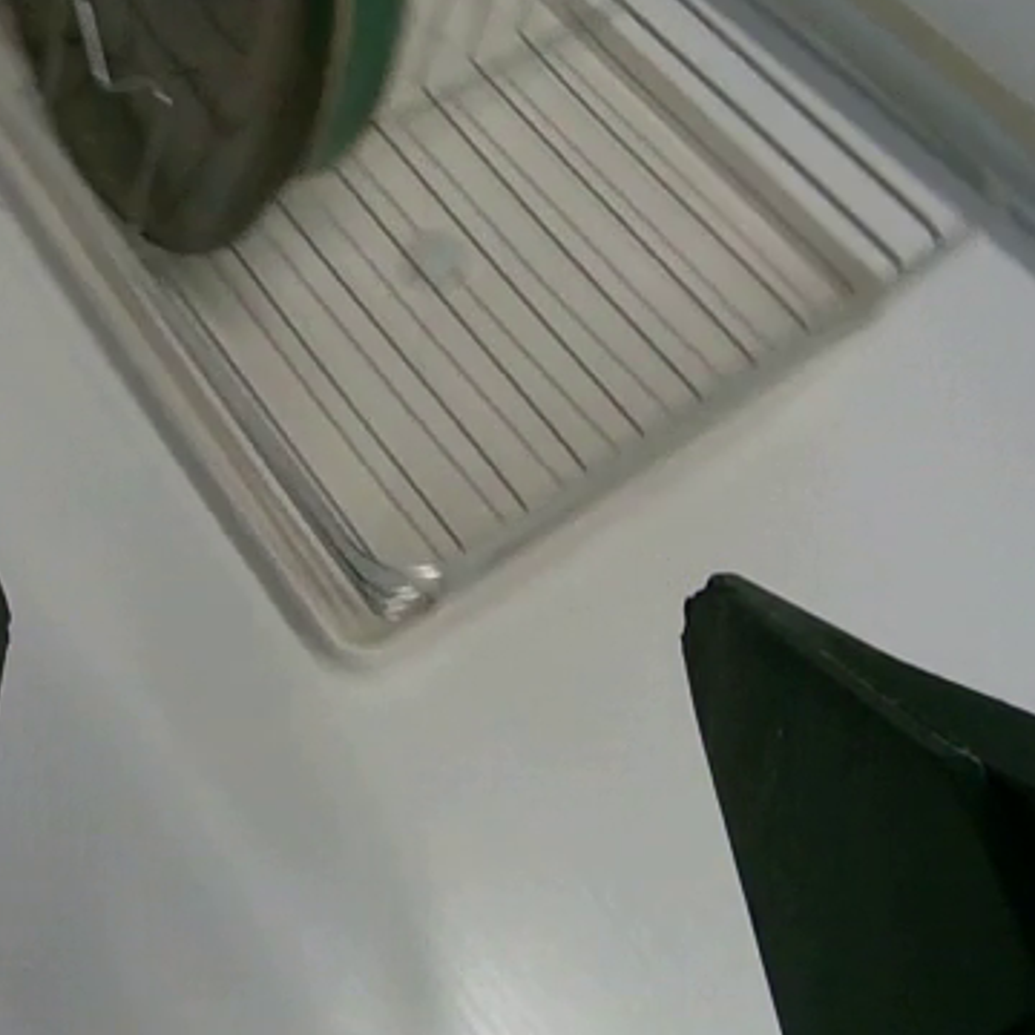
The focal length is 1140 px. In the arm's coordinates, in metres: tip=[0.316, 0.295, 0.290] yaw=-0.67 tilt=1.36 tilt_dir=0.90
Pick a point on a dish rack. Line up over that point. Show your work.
Dish rack: pixel (596, 225)
Going straight down, the gripper lands at: (336, 889)
Gap right in the picture ≈ 0.122 m
Gap up in the picture ≈ 0.294 m
Picture right, in the arm's axes = (cos(yaw), sin(yaw)) = (cos(-0.67), sin(-0.67)) = (0.784, -0.621)
Picture up, in the arm's axes = (-sin(yaw), cos(yaw)) = (0.621, 0.784)
Move = gap right × picture right + gap up × picture up = 0.122 × (0.784, -0.621) + 0.294 × (0.621, 0.784) = (0.278, 0.155) m
Goal = tip + move = (0.316, 0.295) + (0.278, 0.155) = (0.594, 0.450) m
Distance to move = √(0.278² + 0.155²) = 0.318 m
Lined up before the move (within 0.02 m)? 0.318 ≥ 0.02, so no
